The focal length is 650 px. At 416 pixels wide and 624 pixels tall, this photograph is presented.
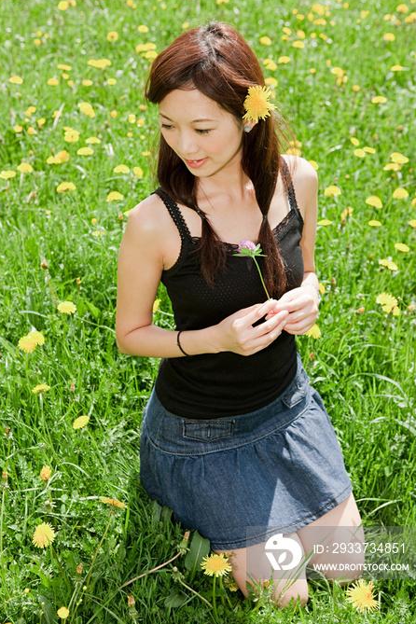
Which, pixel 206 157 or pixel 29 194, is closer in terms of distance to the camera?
pixel 206 157

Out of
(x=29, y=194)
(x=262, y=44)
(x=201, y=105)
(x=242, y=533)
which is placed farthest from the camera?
(x=262, y=44)

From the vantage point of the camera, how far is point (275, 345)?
6.14ft

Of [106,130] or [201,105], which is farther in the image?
[106,130]

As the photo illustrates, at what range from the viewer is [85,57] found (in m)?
3.77

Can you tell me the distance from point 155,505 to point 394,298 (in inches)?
45.3

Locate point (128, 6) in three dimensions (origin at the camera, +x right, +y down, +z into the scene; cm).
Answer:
(-52, -201, 429)

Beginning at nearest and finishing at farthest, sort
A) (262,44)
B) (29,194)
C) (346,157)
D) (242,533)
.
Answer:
(242,533) → (29,194) → (346,157) → (262,44)

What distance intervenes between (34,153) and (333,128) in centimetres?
157

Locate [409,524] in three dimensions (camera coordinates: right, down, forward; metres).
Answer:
(0.60, 0.63, 1.96)

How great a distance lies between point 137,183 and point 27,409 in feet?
4.11

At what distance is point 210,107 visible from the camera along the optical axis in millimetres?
1524

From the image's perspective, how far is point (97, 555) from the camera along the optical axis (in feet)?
5.87

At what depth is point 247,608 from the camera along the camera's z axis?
1743 millimetres

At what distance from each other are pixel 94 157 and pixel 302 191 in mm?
1403

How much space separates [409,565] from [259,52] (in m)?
3.16

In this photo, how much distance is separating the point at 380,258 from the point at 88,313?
1215mm

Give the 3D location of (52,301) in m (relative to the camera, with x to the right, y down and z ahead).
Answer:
(-0.55, -0.04, 2.34)

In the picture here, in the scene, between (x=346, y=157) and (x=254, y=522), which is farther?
(x=346, y=157)

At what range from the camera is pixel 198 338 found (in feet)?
5.55

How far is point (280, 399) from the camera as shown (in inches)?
76.7

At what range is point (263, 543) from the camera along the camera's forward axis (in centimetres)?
179

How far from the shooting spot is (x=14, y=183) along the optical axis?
2839 millimetres
